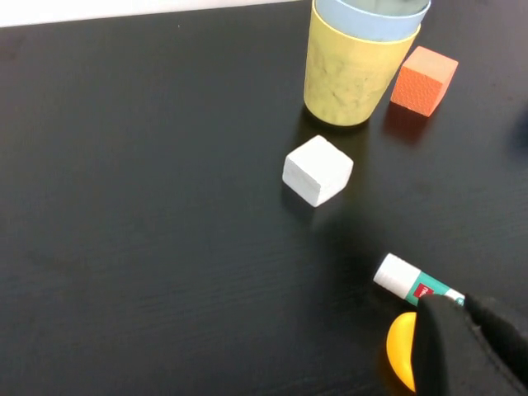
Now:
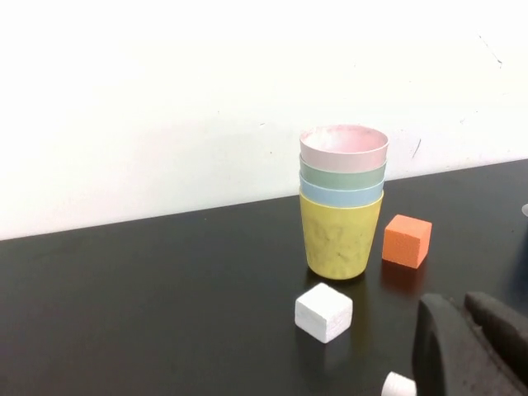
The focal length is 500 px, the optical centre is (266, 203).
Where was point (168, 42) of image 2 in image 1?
out of view
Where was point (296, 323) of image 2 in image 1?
[284, 180]
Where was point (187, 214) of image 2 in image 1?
[158, 17]
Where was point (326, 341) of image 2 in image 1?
[316, 204]
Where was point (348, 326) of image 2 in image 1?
[343, 187]
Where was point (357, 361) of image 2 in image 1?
[349, 232]
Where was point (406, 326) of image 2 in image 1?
[408, 191]
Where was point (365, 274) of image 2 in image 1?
[367, 122]
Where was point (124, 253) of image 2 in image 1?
[78, 67]
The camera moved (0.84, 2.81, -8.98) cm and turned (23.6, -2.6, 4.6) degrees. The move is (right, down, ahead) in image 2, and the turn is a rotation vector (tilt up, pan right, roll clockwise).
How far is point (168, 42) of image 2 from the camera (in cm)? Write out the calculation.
Match in image 1: out of view, so can't triangulate
Estimated depth ≈ 55.8 cm
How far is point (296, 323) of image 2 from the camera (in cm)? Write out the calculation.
Match in image 1: (284, 180)
Lens distortion: small
Corrected for the turn = (284, 180) rotated by (-23.6, 2.6, -4.6) degrees = (316, 392)
Parallax in y = 392 − 323 = 69 px
Pixels from centre = 392 − 203 = 189 px
Depth = (focal length × move down − pixels from centre × move ahead) / parallax = (500 × 2.81 − 189 × (-8.98)) / 69 = (1405 − (-1697.22)) / 69 = 3102.22 / 69 = 45.0 cm
